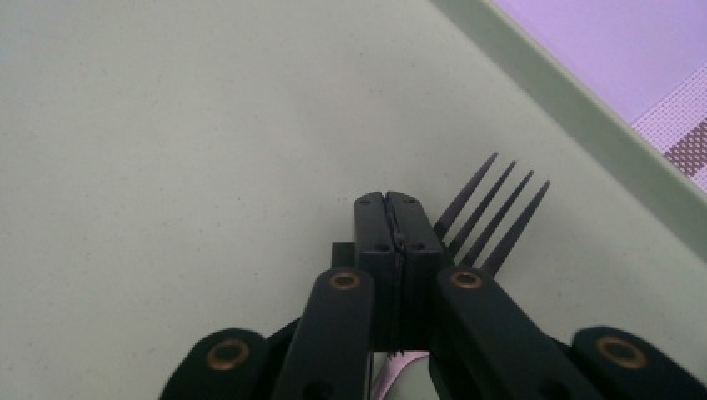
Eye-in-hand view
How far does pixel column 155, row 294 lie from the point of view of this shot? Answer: Around 119 millimetres
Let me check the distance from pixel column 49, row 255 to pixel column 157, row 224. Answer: Around 38 millimetres
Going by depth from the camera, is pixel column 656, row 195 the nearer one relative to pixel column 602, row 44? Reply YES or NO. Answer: YES
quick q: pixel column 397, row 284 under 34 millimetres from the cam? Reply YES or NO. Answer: NO
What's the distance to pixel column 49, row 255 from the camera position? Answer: Around 123 millimetres
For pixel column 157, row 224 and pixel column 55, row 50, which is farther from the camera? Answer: Pixel column 55, row 50
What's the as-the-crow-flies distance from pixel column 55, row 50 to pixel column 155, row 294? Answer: Around 111 millimetres
